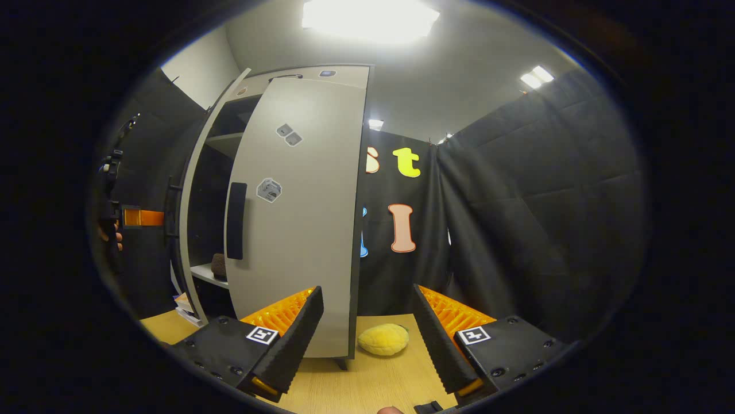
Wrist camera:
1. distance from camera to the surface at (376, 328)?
54.2 centimeters from the camera.
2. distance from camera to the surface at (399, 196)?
112.5 centimeters from the camera.
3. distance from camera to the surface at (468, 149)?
95.5 centimeters from the camera.
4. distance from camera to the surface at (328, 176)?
33.1 centimeters from the camera.
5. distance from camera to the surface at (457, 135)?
107.2 centimeters from the camera.
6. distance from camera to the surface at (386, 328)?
53.8 centimeters from the camera.
